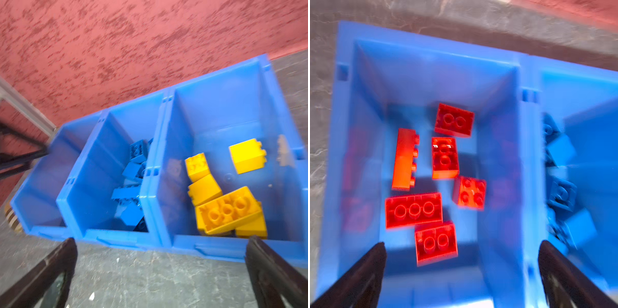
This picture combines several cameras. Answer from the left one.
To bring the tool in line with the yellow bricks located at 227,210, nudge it right.
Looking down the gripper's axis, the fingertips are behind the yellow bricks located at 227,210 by 9.2 centimetres.
